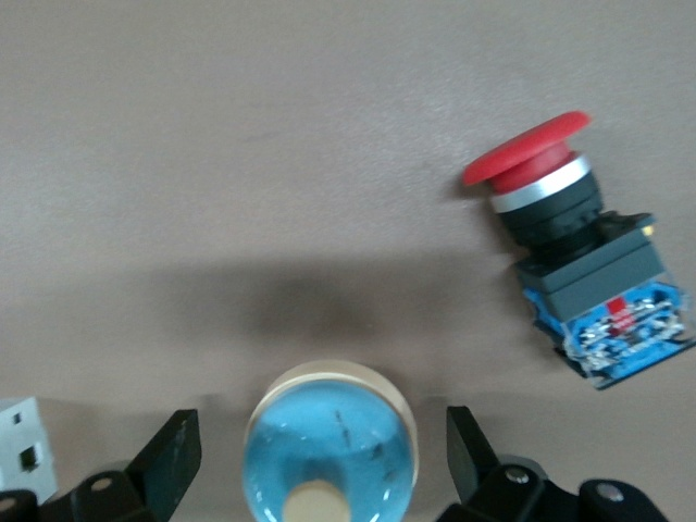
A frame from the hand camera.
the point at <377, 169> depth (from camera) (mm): 150
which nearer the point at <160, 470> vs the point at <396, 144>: point at <160, 470>
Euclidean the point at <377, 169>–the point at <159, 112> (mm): 83
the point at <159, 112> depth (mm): 154
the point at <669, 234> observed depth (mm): 143
